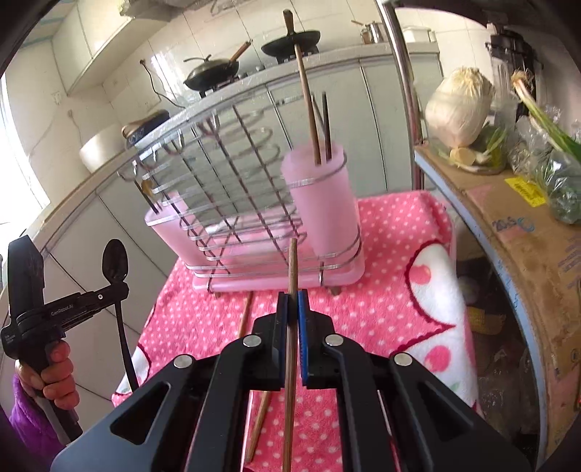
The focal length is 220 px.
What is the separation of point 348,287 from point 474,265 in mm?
471

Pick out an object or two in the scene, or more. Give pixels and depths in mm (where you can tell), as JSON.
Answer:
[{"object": "pink polka-dot blanket", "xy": [395, 232], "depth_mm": 300}, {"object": "slim brown chopstick", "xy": [292, 275]}, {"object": "wire dish rack", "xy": [232, 203]}]

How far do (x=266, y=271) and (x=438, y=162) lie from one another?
0.378m

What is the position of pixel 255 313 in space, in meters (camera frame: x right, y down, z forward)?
(-0.050, 0.102, 0.295)

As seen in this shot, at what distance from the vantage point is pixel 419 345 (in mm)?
184

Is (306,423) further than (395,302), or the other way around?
(395,302)

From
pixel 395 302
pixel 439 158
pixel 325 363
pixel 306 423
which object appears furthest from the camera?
pixel 439 158

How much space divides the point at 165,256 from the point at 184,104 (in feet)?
3.488

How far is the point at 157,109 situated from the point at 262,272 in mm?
1692

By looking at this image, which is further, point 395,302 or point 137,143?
point 137,143

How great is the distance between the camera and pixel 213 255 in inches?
12.70

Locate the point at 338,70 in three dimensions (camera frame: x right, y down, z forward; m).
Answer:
(0.187, -0.664, 0.681)

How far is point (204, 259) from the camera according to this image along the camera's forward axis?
1.030 feet

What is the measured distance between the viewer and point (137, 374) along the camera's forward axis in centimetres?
26.1

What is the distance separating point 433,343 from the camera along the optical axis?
17.8 centimetres

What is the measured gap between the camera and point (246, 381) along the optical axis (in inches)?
2.58

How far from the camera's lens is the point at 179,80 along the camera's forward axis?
1117 mm

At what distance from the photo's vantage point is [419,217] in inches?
11.53
